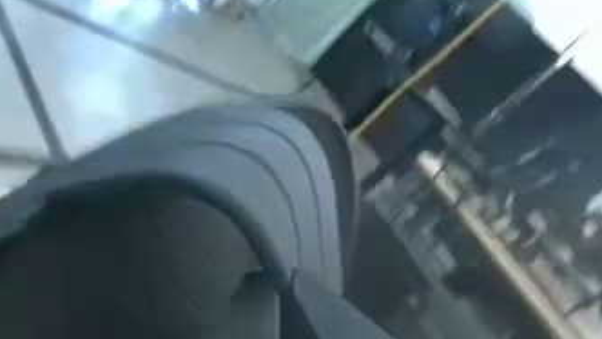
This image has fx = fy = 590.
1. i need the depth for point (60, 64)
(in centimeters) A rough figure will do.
261
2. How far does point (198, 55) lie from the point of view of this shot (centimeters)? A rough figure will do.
401
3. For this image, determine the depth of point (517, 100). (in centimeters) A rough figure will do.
339
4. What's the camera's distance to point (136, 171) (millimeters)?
113
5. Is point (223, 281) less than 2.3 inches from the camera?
no
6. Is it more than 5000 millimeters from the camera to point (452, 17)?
no
